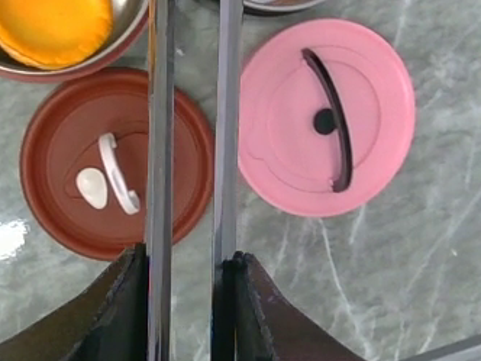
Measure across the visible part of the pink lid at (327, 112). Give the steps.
Actual size ≈ 12.1 cm
Opposite edges: (325, 217), (330, 19)
Size in the image = √((330 − 325)² + (217 − 19)²) = 198 px
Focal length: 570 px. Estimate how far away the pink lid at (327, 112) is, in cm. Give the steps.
Depth = focal length × actual size / size in the image = 570 × 12.1 / 198 = 34.8 cm
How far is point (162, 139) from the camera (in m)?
0.15
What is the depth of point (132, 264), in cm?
12.7
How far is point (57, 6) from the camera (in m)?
0.26
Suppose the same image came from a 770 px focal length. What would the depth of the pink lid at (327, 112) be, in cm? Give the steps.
Depth = focal length × actual size / size in the image = 770 × 12.1 / 198 = 47.1 cm
